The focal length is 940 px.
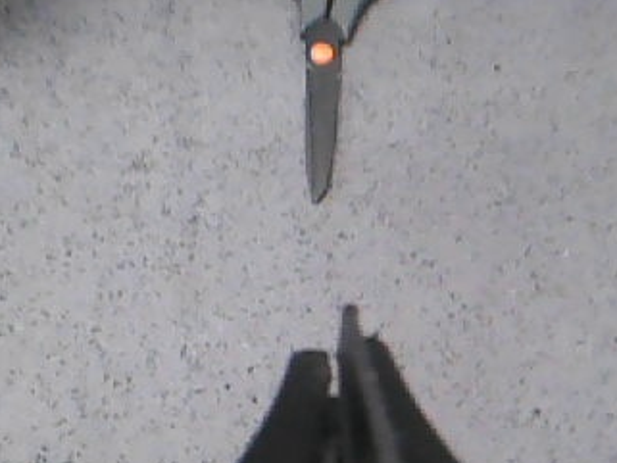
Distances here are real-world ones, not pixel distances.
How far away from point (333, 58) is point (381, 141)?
0.049 meters

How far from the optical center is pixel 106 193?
1.194 ft

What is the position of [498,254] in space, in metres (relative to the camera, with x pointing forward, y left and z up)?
(0.358, -0.072, -0.009)

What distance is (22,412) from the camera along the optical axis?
0.308 meters

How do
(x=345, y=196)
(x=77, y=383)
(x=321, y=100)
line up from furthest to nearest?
(x=321, y=100)
(x=345, y=196)
(x=77, y=383)

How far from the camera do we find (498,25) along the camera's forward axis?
44.2 centimetres

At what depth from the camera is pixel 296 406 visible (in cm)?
9.7

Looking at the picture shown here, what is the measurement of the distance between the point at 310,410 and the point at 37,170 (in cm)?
29.5

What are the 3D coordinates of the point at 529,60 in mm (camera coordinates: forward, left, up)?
(428, -101, 78)

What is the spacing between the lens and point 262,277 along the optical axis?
0.345 m

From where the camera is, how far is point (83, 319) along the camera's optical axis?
0.330m

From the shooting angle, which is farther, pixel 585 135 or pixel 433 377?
pixel 585 135

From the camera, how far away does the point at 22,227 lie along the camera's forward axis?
0.352 metres

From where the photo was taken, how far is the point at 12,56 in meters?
0.406

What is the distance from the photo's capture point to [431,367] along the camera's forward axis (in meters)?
0.327

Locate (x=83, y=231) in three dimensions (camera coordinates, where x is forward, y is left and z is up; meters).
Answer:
(0.353, 0.083, 0.000)

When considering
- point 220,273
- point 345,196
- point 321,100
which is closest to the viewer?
point 220,273

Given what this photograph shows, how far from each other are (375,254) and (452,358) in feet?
0.162

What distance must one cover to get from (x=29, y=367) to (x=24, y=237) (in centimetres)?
5.4

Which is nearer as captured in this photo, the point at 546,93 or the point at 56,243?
the point at 56,243

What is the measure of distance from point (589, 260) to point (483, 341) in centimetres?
5.8

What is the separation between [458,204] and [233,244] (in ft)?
0.296

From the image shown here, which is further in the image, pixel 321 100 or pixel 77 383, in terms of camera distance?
pixel 321 100
